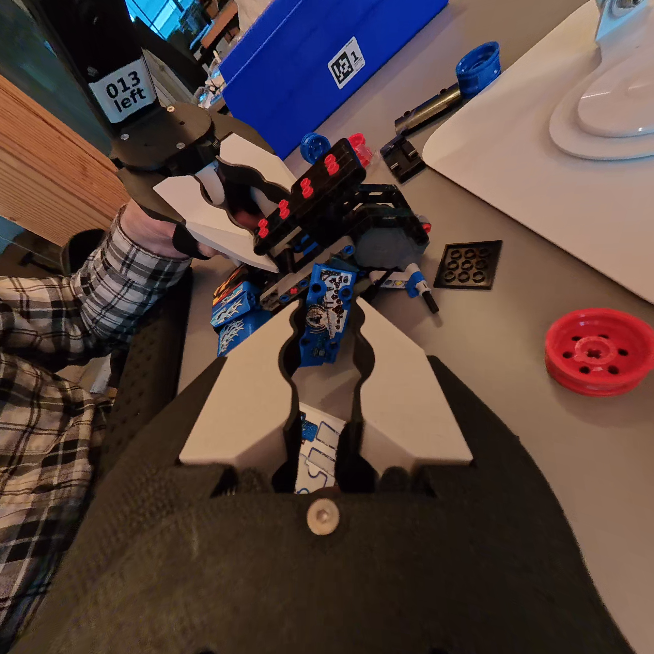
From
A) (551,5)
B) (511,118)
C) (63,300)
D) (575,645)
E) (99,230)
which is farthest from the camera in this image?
(99,230)

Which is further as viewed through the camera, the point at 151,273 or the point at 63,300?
the point at 63,300

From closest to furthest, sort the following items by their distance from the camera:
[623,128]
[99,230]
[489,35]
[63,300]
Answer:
[623,128]
[489,35]
[63,300]
[99,230]

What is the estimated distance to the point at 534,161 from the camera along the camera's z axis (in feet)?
0.56

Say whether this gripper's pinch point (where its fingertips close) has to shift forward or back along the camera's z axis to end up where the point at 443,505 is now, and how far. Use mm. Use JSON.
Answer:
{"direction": "back", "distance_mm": 101}

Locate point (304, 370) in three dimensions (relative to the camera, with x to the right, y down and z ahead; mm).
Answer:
(-17, 32, 205)

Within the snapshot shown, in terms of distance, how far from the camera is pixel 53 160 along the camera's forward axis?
20.88 inches

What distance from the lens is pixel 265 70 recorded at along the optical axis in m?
0.31

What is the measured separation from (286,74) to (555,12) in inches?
10.06

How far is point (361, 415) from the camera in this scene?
73 mm

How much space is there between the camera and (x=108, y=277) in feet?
1.06

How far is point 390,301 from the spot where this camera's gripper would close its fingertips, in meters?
0.06

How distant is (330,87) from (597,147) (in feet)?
1.05

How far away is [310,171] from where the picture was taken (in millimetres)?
143

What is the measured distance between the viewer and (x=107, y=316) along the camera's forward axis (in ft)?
1.17

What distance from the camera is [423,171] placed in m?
0.23

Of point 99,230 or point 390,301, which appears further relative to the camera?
point 99,230

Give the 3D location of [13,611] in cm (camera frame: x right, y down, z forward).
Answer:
(-22.5, 20.4, 19.7)

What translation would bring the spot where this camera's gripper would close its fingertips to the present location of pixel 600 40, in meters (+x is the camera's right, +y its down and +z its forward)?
(0.172, -0.166, 0.021)

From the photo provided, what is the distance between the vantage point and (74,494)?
0.806 feet

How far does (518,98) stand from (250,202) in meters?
0.21

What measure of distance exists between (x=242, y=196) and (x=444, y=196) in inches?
6.28

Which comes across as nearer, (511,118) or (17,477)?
(511,118)

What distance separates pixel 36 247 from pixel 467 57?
3070 millimetres

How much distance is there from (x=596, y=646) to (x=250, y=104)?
17.70 inches

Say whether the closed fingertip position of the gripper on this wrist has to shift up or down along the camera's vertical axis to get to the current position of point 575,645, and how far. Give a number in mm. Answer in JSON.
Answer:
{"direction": "down", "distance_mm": 58}

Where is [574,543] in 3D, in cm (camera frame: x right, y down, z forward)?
(4.5, 4.0, 5.0)
